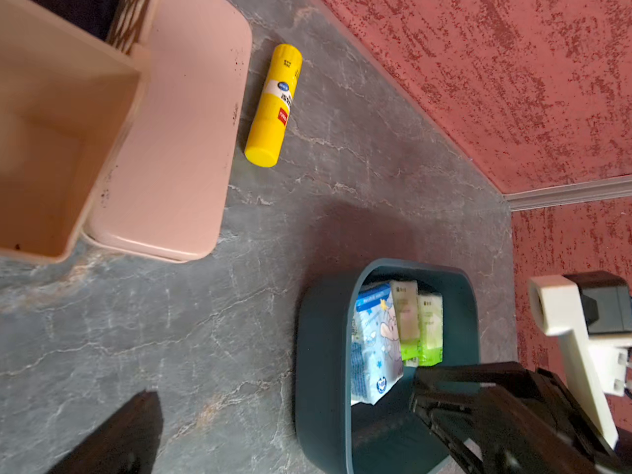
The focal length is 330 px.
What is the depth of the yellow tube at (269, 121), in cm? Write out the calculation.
Real size ≈ 9.9 cm
Edges: (258, 165), (290, 45)
Apparent size = √((290 - 258)² + (165 - 45)²) = 124 px
Distance from the camera = focal length × real size / apparent size = 330 × 9.9 / 124 = 26.3 cm
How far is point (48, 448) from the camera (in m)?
0.15
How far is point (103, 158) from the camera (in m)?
0.12
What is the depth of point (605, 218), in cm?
70.9
